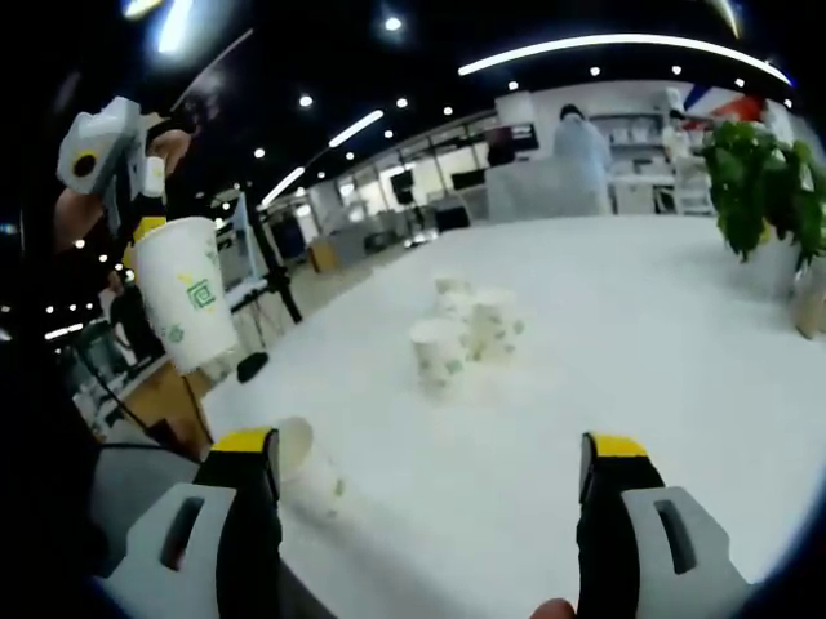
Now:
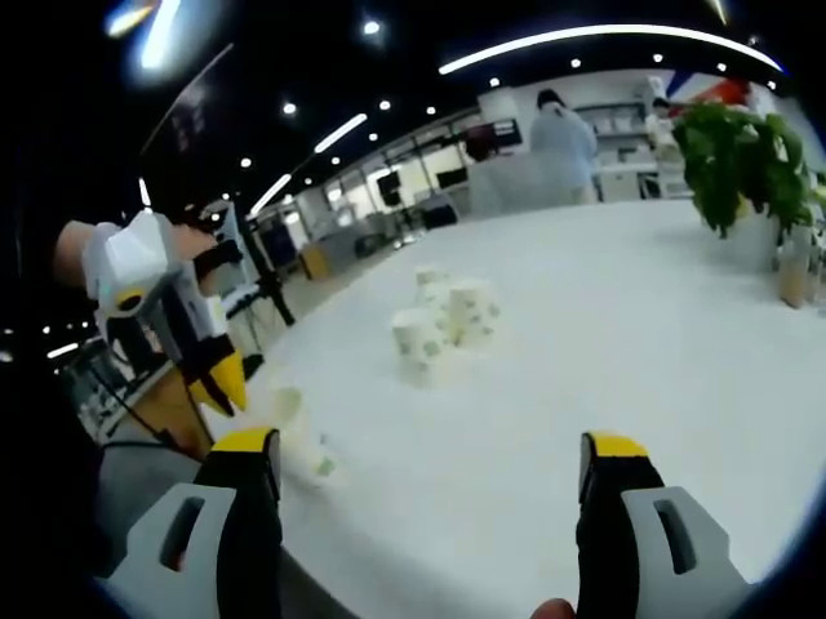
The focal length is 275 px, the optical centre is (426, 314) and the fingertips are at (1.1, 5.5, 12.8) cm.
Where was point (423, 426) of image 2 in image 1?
[442, 448]
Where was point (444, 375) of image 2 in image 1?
[464, 392]
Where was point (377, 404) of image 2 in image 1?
[391, 420]
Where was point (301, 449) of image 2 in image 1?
[313, 475]
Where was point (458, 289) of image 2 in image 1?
[484, 304]
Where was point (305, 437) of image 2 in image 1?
[318, 463]
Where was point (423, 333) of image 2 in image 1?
[446, 350]
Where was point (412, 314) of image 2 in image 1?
[433, 327]
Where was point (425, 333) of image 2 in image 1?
[448, 350]
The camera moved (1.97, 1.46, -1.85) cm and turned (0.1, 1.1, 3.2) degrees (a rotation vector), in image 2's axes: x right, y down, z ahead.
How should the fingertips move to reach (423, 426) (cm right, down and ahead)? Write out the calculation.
Match in image 1: (442, 448)
Lens distortion: too large to triangulate
Depth by eye ≈ 26.0 cm
Right of the camera ≈ -0.3 cm
Down from the camera ≈ 11.2 cm
From the fingertips = (right, down, depth) − fingertips = (-0.3, 11.2, 26.0) − (1.1, 5.5, 12.8) = (-1.4, 5.7, 13.2) cm
Between the fingers? no
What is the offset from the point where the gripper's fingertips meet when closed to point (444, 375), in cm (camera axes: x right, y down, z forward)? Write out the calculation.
Match in image 1: (464, 392)
Lens distortion: small
Without the rotation = (464, 392) rotated by (-0.1, -1.1, -3.2) degrees = (463, 390)
Shift in x = 463 − 444 = 19 px
Pixels from centre = 463 − 426 = 37 px
Depth = (focal length × move right − pixels from centre × move ahead) / shift = (275 × 1.97 − 37 × (-1.85)) / 19 = (541.75 − (-68.45)) / 19 = 610.2 / 19 = 32.1 cm
Right of the camera ≈ 2.1 cm
Down from the camera ≈ 7.3 cm
From the fingertips = (right, down, depth) − fingertips = (2.1, 7.3, 32.1) − (1.1, 5.5, 12.8) = (1.0, 1.8, 19.3) cm
Between the fingers? no
